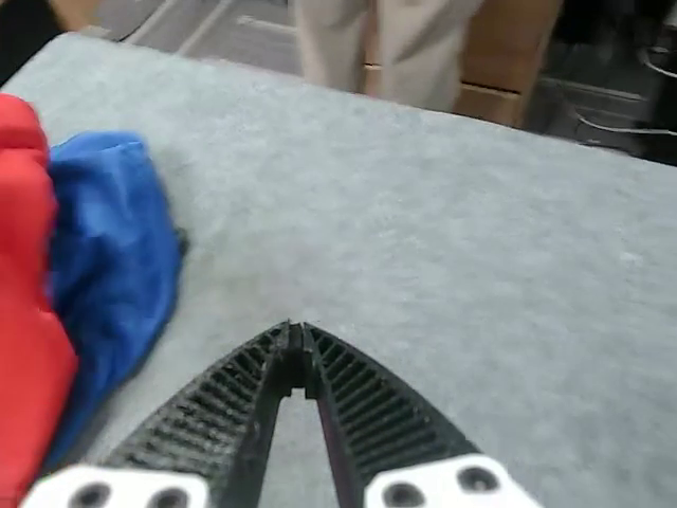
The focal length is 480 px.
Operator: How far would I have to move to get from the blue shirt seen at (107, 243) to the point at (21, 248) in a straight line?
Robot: That's roughly 0.065 m.
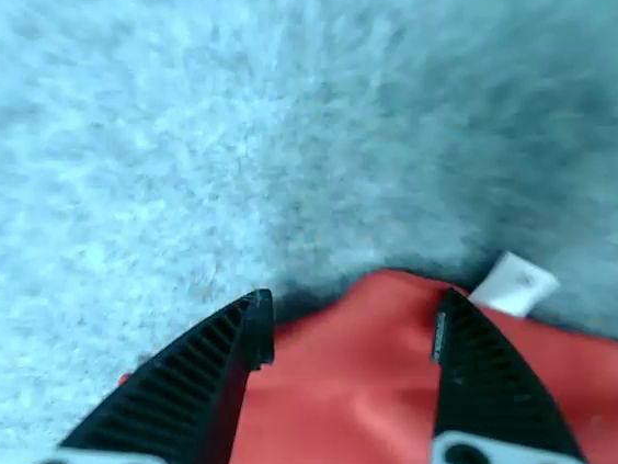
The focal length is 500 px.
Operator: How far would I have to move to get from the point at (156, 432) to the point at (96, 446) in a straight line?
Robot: That's roughly 0.009 m.
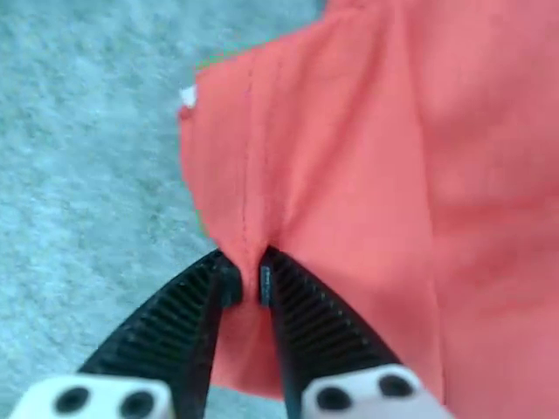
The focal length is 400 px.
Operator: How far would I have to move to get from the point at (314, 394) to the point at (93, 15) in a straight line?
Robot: That's roughly 0.098 m.
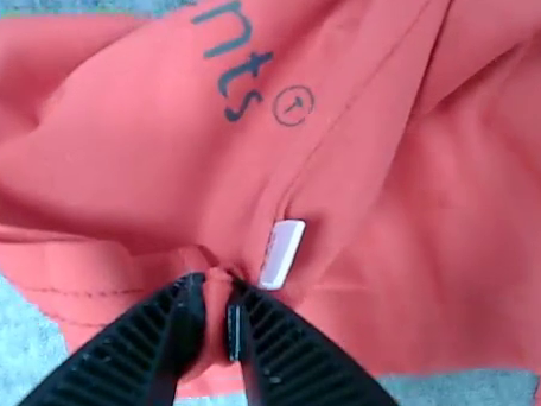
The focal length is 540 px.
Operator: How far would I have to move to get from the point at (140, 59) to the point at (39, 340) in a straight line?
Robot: That's roughly 0.126 m.
